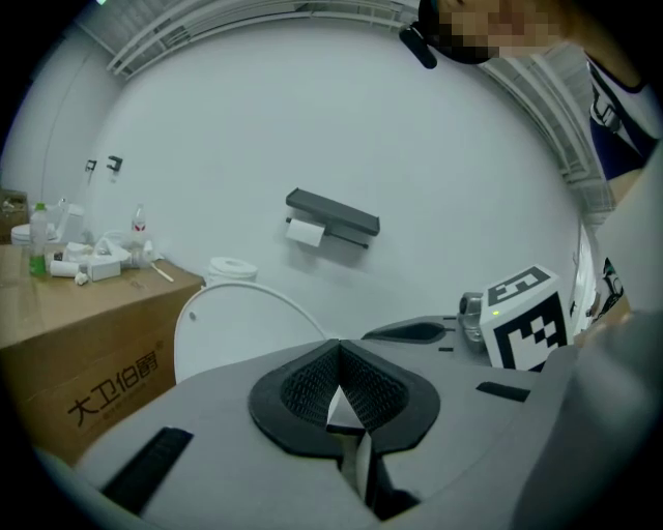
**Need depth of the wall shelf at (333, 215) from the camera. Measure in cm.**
42.3cm

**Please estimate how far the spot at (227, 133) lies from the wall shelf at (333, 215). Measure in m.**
0.586m

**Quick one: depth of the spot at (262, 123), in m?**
0.447m

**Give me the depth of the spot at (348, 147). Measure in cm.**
46.1cm

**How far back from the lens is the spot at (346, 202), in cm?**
49.2cm

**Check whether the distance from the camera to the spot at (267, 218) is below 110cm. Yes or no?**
yes

